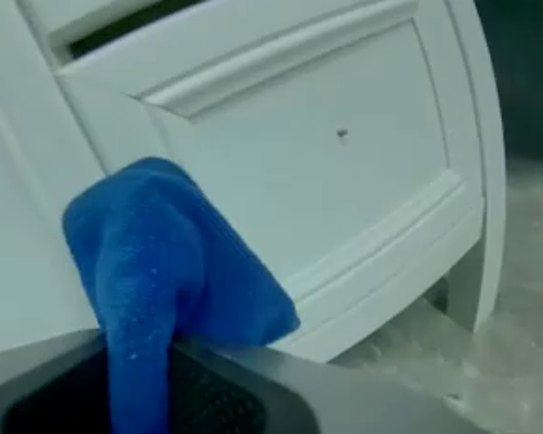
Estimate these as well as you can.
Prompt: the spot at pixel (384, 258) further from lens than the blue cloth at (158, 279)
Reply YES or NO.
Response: YES.

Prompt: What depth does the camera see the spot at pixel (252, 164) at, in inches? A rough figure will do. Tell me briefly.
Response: From the viewpoint of this photo, the spot at pixel (252, 164) is 6 in away.

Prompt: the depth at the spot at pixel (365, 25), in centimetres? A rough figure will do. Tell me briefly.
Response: From the lens, the spot at pixel (365, 25) is about 17 cm away.

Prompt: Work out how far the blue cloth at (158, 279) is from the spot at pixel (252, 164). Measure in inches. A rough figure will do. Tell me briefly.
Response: Straight-line distance, the blue cloth at (158, 279) to the spot at pixel (252, 164): 3 in.

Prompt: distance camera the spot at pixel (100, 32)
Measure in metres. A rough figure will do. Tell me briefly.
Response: In this image, the depth of the spot at pixel (100, 32) is roughly 0.10 m.

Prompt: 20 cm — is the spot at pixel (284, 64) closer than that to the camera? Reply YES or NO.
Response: YES.

